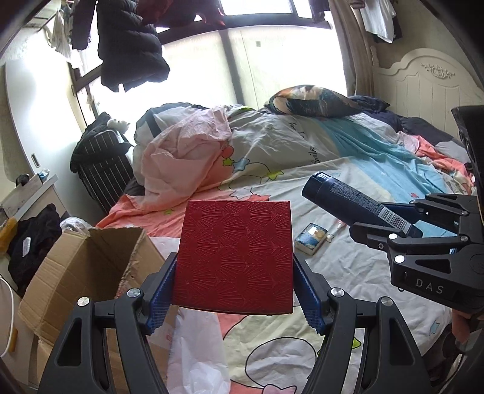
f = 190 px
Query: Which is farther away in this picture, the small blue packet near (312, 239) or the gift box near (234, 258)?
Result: small blue packet
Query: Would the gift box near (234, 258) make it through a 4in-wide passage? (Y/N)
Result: Y
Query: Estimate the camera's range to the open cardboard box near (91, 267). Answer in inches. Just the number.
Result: 10.7
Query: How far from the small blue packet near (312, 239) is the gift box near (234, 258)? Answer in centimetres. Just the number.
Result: 28.9
